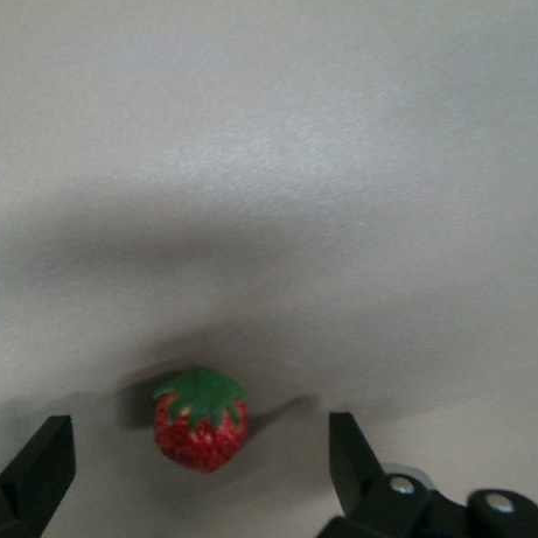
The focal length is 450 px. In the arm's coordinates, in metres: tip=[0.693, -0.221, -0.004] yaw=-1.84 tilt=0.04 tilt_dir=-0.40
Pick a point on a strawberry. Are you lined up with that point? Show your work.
Strawberry: pixel (201, 410)
Spot straight below the gripper: (201, 424)
Offset right in the picture: about 0.001 m
Offset up in the picture: about 0.014 m
Picture right, in the arm's axes = (cos(yaw), sin(yaw)) = (cos(-1.84), sin(-1.84)) = (-0.266, -0.964)
Picture up, in the arm's axes = (-sin(yaw), cos(yaw)) = (0.964, -0.266)
Move = offset right * picture right + offset up * picture up = 0.001 * (-0.266, -0.964) + 0.014 * (0.964, -0.266) = (0.013, -0.005) m
New position = tip + move = (0.693, -0.221) + (0.013, -0.005) = (0.706, -0.226) m
Length of the move = sqrt(0.013^2 + (-0.005)^2) = 0.014 m
Lined up (within 0.02 m)? 0.014 < 0.02, so yes
